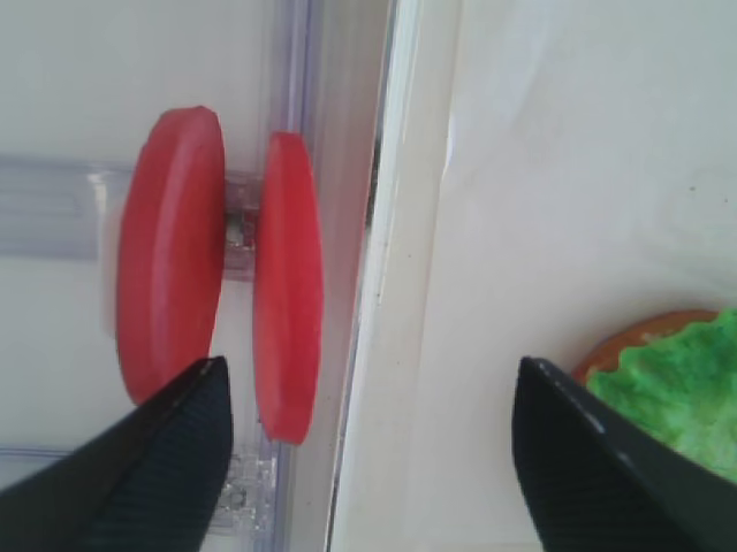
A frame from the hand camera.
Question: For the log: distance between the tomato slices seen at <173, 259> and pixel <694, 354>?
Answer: 179 mm.

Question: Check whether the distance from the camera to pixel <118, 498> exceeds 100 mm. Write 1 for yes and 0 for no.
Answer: 0

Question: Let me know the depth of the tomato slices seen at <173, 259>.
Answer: 117 mm.

